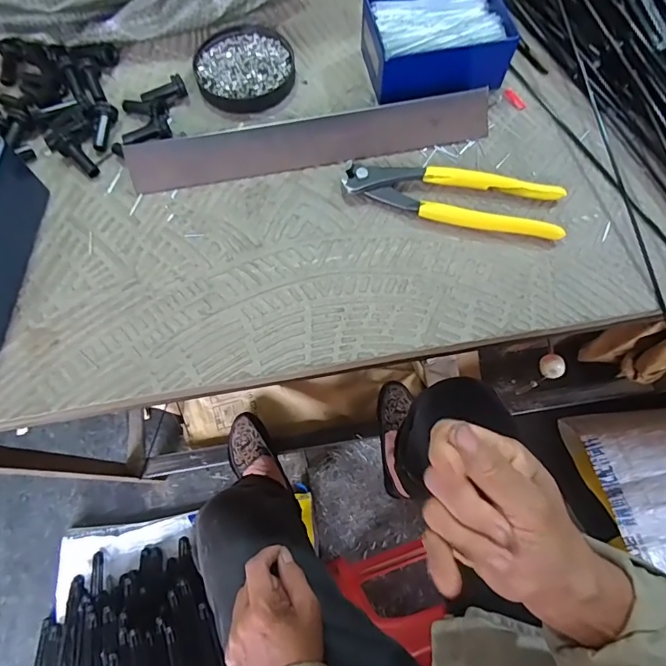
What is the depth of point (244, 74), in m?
0.386
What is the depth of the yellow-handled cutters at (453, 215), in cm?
34.8
